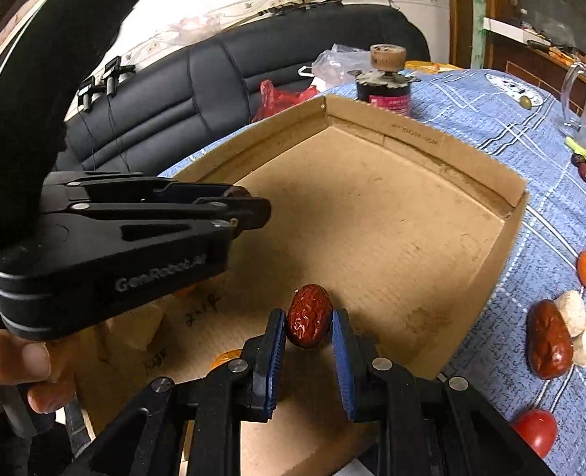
distance from the spot at (286, 129) to the red jujube near (309, 316) (cm) = 17.8
camera-to-spot at (269, 48) distance (cm) = 78.9
estimated 3D distance, the spot at (269, 48) to the spot at (120, 87) (cm) = 63.2
the spot at (201, 142) depth (cm) = 90.7
the red jujube near (309, 316) range from camera (cm) = 11.3
